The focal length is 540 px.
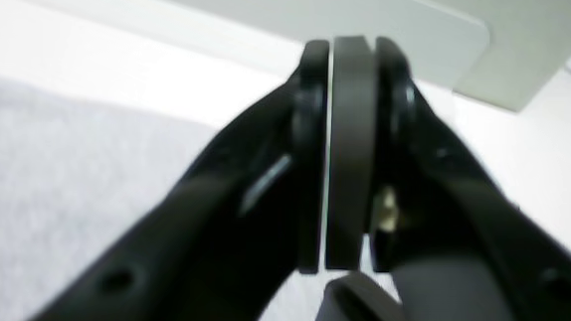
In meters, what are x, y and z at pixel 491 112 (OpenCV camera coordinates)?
(0.245, -0.056, 0.616)

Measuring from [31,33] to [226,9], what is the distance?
0.588ft

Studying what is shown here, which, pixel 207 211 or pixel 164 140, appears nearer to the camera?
pixel 207 211

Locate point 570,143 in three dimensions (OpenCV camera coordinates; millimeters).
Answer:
(349, -19, 626)

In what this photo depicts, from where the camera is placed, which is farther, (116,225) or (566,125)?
(566,125)

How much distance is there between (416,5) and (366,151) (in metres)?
0.48

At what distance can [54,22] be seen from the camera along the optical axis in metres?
0.48

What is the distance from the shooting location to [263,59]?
0.54 metres

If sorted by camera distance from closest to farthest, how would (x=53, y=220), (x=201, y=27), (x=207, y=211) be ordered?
(x=207, y=211) < (x=53, y=220) < (x=201, y=27)

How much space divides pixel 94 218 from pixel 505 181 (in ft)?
1.28

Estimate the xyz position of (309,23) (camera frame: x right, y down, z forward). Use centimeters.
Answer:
(2.7, -14.5, 56.2)

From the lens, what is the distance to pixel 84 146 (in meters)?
0.42

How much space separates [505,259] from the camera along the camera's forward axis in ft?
0.21

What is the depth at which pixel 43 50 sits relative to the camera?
46.3 cm

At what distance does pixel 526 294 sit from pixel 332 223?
4.6cm

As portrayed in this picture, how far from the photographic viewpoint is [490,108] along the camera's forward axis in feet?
2.03

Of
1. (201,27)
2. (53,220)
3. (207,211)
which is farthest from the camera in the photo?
(201,27)

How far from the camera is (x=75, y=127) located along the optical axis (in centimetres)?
42.6

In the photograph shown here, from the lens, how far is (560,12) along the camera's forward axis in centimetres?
53.2

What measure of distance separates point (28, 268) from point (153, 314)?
32.5 centimetres

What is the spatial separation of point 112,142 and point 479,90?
0.41 metres

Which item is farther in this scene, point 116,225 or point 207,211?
point 116,225

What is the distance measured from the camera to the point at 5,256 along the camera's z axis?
0.35 metres
